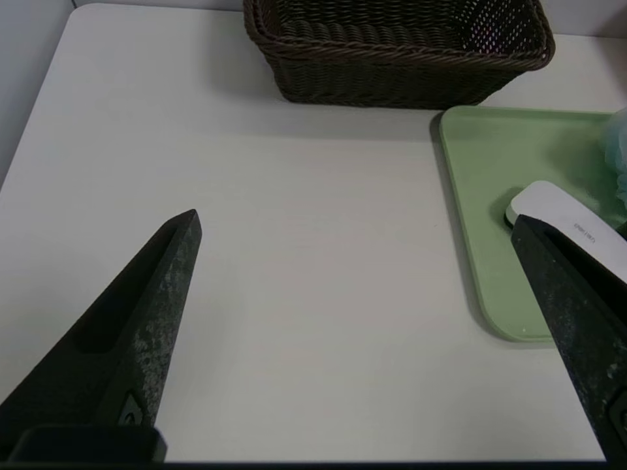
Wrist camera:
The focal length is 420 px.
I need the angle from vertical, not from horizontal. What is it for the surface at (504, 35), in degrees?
16
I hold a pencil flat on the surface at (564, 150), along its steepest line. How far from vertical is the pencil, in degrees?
90
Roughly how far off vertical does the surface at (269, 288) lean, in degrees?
90
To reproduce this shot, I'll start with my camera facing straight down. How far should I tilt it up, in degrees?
30
